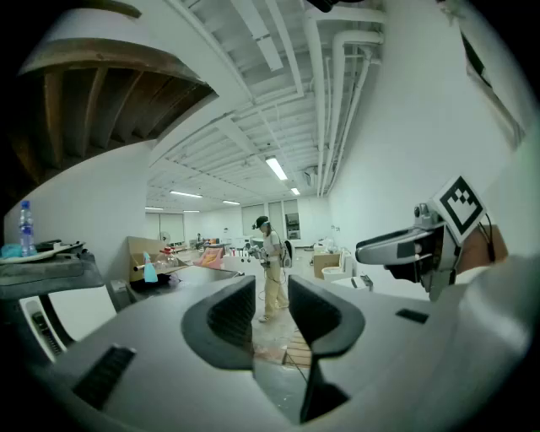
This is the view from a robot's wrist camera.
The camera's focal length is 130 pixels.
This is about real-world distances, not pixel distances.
* **distance from the point at 172,158 to the point at 290,145:** 2.3 m
* **depth of the point at 296,234:** 5.3 m
* **farther object (the point at 304,207 | the point at 172,158):** the point at 304,207
* **lens-to-point at 194,148 distance:** 1.9 m
* **farthest of the point at 290,145 and the point at 278,303:** the point at 290,145
